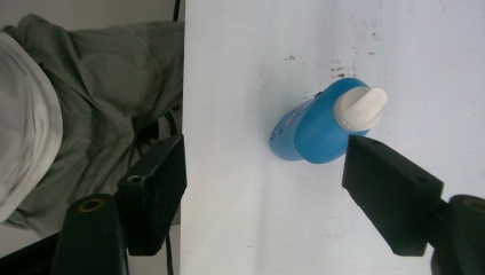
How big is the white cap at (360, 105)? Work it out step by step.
Physical span ≈ 3.1 cm
Opposite edges: (360, 87), (360, 130)
Span in the image = 130 - 87 = 43 px
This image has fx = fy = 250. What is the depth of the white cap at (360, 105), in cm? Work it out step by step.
Depth = focal length * physical span / span in the image = 250 * 3.1 / 43 = 18.0 cm
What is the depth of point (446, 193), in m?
0.38
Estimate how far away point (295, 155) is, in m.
0.28
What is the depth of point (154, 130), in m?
0.56
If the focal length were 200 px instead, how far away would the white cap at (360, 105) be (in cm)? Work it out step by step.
Depth = focal length * physical span / span in the image = 200 * 3.1 / 43 = 14.4 cm
